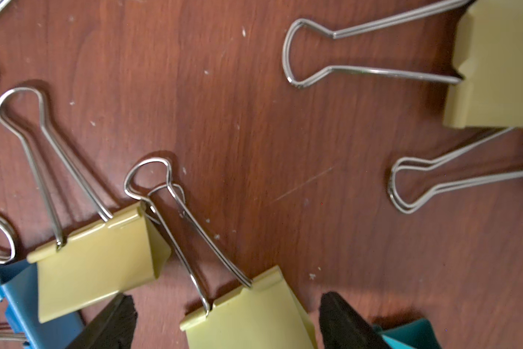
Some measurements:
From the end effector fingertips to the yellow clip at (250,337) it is 1.6 centimetres.
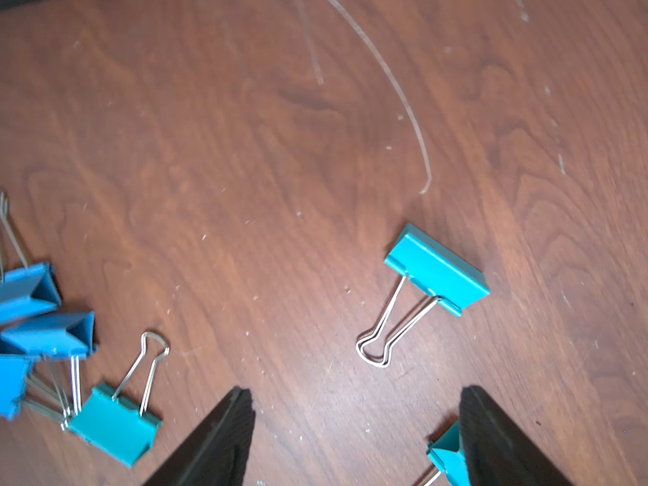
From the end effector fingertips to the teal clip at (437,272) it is 8.4 centimetres.
